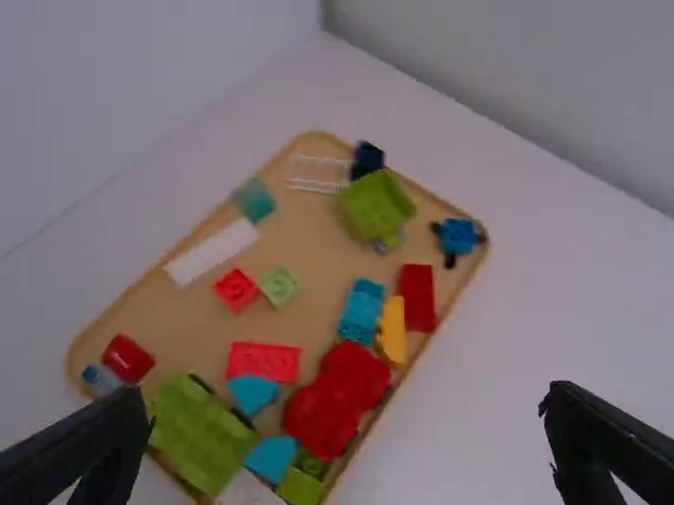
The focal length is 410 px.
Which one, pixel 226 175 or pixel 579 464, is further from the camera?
pixel 226 175

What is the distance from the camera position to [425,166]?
0.51m

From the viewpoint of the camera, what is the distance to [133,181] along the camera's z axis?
480 mm

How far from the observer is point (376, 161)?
44.5cm

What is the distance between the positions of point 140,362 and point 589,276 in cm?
46.2

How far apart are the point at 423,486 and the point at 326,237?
0.26m

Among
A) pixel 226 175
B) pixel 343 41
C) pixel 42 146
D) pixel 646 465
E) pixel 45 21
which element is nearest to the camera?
pixel 646 465

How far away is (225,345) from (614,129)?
502 millimetres

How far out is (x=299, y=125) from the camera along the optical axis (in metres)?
0.53

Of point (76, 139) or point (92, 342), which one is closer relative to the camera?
point (92, 342)

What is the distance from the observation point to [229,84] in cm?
54.7

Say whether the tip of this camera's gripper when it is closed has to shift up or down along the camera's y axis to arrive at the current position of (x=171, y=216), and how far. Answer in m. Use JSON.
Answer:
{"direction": "up", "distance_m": 0.080}

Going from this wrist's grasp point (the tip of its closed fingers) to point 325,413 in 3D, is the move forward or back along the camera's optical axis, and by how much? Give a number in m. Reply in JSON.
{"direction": "forward", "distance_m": 0.240}

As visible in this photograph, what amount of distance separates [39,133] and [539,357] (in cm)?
52.6

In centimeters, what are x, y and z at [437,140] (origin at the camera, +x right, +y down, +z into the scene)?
(11.9, -15.1, 53.3)

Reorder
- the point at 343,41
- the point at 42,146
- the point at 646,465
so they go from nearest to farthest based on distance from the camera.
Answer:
1. the point at 646,465
2. the point at 42,146
3. the point at 343,41

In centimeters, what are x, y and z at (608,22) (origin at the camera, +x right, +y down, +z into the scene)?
(26.8, -23.9, 41.6)

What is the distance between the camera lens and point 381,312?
40.1cm

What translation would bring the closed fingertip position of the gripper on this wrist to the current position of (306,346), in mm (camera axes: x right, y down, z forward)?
(-38, 51, 296)

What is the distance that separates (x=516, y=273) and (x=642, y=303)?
135 mm

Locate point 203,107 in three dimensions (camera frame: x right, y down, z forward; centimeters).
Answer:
(-18.6, -19.4, 53.3)

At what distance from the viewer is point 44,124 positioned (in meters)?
0.39

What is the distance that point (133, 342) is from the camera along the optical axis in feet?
1.21

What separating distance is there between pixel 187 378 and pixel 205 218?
174 mm

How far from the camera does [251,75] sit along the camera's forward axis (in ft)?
1.87

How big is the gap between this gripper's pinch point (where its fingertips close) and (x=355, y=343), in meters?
0.28

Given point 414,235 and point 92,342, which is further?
point 414,235
